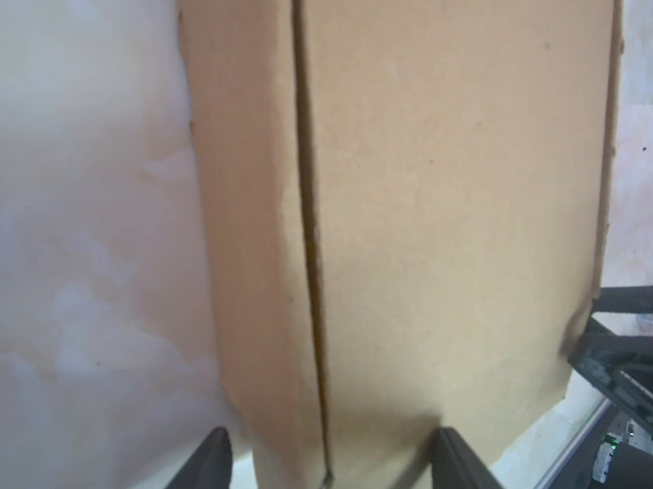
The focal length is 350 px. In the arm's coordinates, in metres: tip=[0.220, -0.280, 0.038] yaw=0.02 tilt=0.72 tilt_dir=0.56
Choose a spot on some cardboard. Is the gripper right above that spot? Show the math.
Cardboard: at (396, 67)
Going straight down, the gripper lands at: (326, 451)
Error right in the picture ≈ 0.001 m
Error up in the picture ≈ 0.086 m
Picture right, in the arm's axes = (cos(yaw), sin(yaw)) = (cos(0.02), sin(0.02)) = (1.000, 0.020)
Picture up, in the arm's axes = (-sin(yaw), cos(yaw)) = (-0.020, 1.000)
Move = error right × picture right + error up × picture up = 0.001 × (1.000, 0.020) + 0.086 × (-0.020, 1.000) = (-0.001, 0.086) m
New position = tip + move = (0.220, -0.280) + (-0.001, 0.086) = (0.219, -0.194) m
Distance to move = √((-0.001)² + 0.086²) = 0.086 m
Lined up (within 0.02 m)? 0.086 ≥ 0.02, so no
